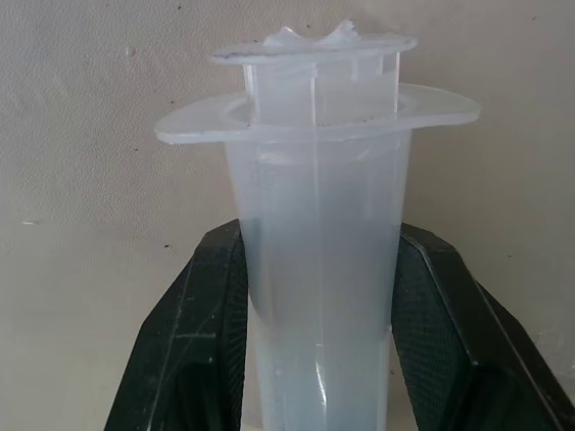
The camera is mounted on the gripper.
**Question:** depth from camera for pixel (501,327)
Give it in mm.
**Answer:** 62 millimeters

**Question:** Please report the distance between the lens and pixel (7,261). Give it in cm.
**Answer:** 11.1 centimeters

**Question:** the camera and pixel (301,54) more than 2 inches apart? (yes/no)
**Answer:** yes

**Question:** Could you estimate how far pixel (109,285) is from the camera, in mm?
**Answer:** 112 millimeters

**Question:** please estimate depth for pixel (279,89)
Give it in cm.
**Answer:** 7.9 centimeters

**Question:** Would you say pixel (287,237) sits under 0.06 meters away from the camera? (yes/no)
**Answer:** no

